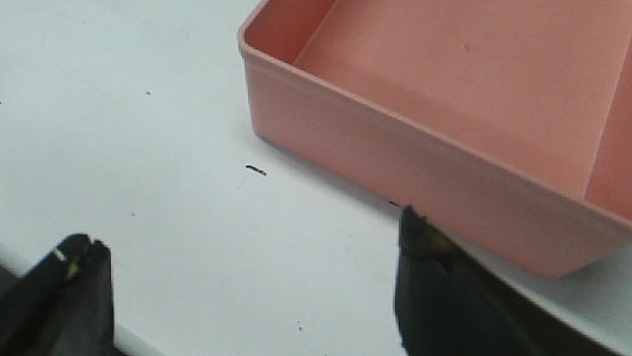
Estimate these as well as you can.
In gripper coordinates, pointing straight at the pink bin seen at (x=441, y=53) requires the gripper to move down.
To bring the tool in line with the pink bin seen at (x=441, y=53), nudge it right.
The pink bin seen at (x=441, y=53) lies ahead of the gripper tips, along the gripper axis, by 35.9 cm.
